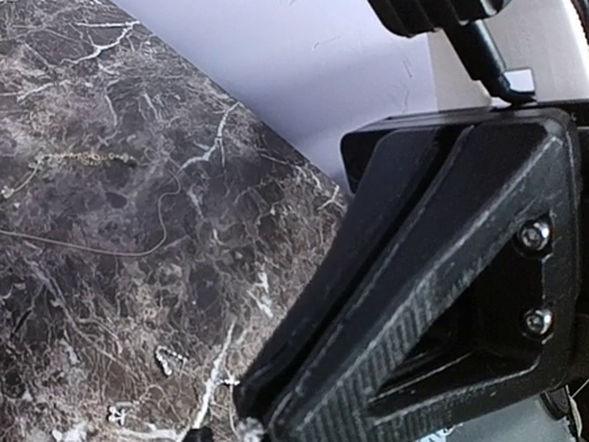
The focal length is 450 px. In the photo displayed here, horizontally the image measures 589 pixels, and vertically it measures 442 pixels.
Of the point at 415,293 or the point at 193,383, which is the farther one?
the point at 193,383

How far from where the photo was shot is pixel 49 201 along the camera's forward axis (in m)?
0.268

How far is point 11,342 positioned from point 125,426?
0.075 metres

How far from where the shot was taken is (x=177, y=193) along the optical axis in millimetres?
366

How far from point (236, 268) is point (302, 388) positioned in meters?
0.292

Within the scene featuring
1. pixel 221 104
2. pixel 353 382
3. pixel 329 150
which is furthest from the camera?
pixel 329 150

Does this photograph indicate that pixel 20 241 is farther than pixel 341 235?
Yes

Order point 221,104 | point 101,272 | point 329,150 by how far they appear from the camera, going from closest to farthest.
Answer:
point 101,272 < point 221,104 < point 329,150

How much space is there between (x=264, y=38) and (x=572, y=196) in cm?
56.9

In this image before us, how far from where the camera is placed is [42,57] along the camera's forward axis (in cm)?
35.0

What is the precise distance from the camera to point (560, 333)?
9.1cm

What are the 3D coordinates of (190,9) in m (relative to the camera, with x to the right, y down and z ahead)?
(-0.143, -0.302, 0.583)

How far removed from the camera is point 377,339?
0.069 metres

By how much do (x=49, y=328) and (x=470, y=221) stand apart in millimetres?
224

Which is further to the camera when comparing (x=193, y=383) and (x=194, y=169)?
(x=194, y=169)

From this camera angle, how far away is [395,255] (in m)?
0.078

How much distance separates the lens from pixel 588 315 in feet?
0.302

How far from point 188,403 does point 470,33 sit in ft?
0.787

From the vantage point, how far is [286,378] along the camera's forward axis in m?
0.074

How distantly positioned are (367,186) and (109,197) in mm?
259

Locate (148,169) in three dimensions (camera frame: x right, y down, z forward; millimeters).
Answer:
(-120, -42, 358)

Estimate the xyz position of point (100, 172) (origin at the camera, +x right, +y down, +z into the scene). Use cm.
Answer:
(-14.7, -3.6, 31.8)

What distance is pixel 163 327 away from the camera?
273mm
